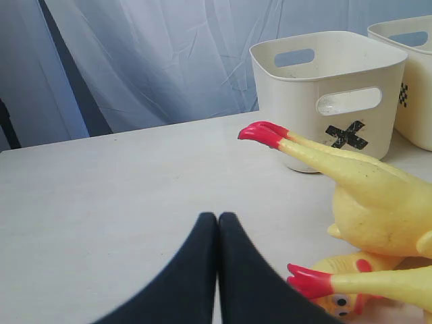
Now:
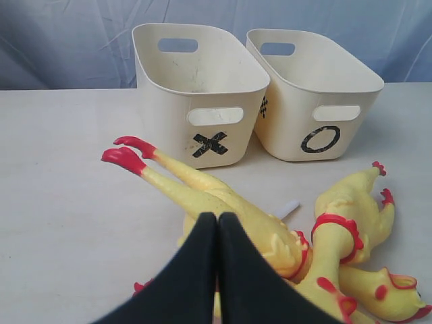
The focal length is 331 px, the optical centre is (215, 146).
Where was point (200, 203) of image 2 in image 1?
[351, 167]
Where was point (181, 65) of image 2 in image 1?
[299, 76]
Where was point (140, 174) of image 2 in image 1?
[277, 146]
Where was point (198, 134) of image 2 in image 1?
[330, 126]
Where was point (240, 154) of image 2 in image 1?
[384, 148]
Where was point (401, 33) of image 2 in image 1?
out of view
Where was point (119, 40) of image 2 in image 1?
[236, 73]
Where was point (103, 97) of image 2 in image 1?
[228, 121]
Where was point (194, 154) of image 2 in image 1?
hidden
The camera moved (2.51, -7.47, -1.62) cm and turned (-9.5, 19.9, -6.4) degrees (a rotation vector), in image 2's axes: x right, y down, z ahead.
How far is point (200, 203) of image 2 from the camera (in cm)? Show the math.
In image 1: (351, 167)
Lens distortion: small
Without the rotation = (351, 167) rotated by (9.5, -19.9, 6.4) degrees = (229, 120)
Shift in y = 120 - 203 = -83 px
Pixels from centre = 120 - 146 = -26 px
Depth = (focal length × move down - pixels from centre × move ahead) / shift = (331 × (-7.47) - (-26) × (-1.62)) / (-83) = (-2472.57 - 42.12) / (-83) = -2514.69 / (-83) = 30.3 cm
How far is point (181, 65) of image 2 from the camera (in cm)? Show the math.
In image 1: (299, 76)
Lens distortion: small
Without the rotation = (299, 76) rotated by (9.5, -19.9, 6.4) degrees = (194, 23)
Shift in y = 23 - 65 = -42 px
Pixels from centre = 23 - 146 = -123 px
Depth = (focal length × move down - pixels from centre × move ahead) / shift = (331 × (-7.47) - (-123) × (-1.62)) / (-42) = (-2472.57 - 199.26) / (-42) = -2671.83 / (-42) = 63.6 cm
